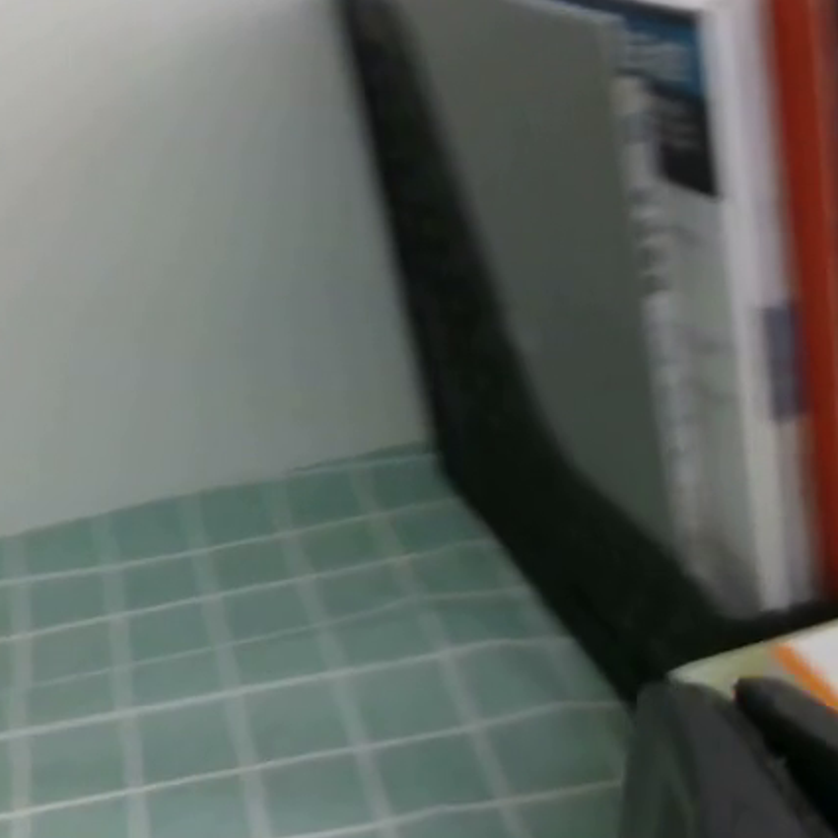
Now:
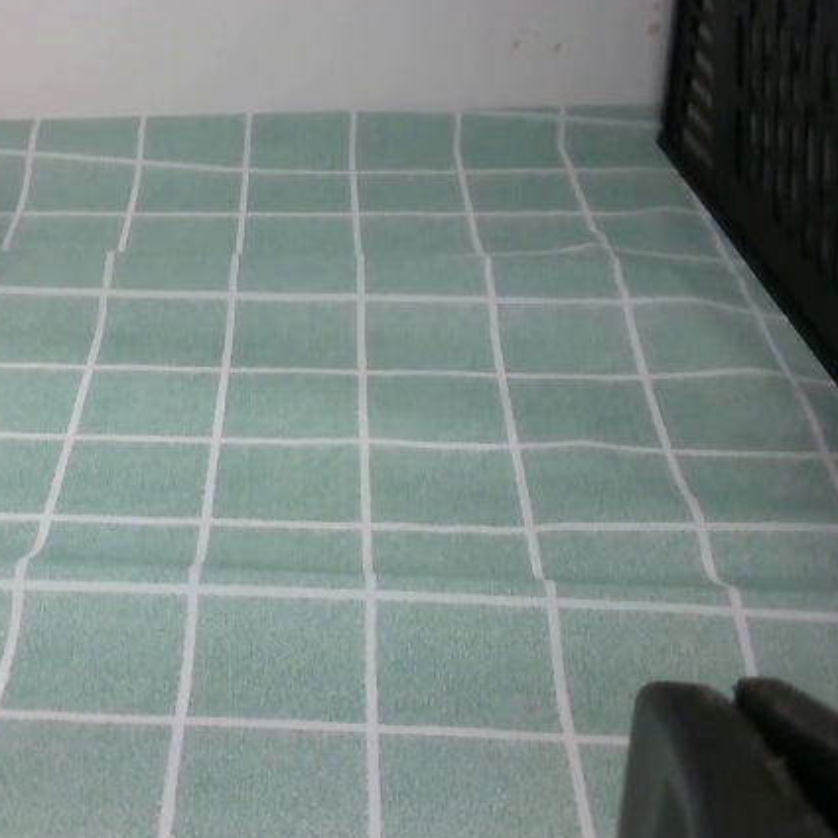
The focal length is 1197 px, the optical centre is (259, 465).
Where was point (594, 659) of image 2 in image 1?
out of view
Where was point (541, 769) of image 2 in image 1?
out of view
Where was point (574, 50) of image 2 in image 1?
[359, 413]
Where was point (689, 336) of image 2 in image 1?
[499, 676]
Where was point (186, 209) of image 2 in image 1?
[69, 623]
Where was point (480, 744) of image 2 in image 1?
out of view
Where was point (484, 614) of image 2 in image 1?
out of view
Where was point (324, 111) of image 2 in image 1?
[166, 496]
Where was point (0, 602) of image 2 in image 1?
out of view
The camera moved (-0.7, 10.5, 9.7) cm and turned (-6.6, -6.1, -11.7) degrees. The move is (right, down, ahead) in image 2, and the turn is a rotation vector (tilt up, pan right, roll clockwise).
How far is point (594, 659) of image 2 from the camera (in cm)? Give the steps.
In image 1: out of view, so can't triangulate
Depth by eye ~ 31.9 cm
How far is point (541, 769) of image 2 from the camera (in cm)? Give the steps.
In image 1: out of view, so can't triangulate
Depth by eye ~ 29.6 cm
